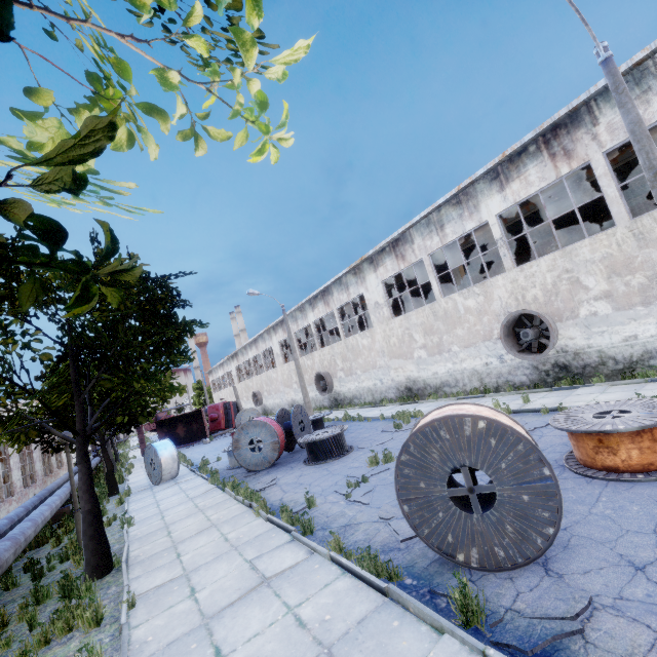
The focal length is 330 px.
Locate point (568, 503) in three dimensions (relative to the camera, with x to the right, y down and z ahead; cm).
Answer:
(395, 289, 542)

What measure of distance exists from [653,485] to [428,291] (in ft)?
122

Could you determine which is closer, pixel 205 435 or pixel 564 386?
pixel 564 386

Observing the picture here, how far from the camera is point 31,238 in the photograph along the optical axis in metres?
1.09

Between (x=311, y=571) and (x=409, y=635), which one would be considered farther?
(x=311, y=571)

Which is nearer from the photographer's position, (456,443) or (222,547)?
(456,443)

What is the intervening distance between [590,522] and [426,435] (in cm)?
276

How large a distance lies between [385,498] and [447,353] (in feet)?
40.0

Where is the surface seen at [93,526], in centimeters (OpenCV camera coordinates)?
(-545, 459, 764)

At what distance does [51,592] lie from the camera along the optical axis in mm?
7152

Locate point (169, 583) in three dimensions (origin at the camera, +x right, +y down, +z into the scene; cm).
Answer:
(-308, 495, 638)

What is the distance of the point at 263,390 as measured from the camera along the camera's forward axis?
140ft

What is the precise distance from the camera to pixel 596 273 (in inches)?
481

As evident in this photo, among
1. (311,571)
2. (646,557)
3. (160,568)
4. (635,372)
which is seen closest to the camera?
(646,557)

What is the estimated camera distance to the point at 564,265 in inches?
514

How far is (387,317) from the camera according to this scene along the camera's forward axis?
21719 millimetres

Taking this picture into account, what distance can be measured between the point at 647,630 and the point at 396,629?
7.94 feet

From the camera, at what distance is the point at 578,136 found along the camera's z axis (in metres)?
12.1

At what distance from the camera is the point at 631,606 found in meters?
3.35

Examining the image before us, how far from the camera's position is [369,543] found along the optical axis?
5859 millimetres

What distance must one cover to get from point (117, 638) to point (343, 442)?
849cm

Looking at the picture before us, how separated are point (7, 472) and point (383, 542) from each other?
79.6ft

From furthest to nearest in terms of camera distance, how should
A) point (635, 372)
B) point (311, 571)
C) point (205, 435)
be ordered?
point (205, 435) > point (635, 372) > point (311, 571)
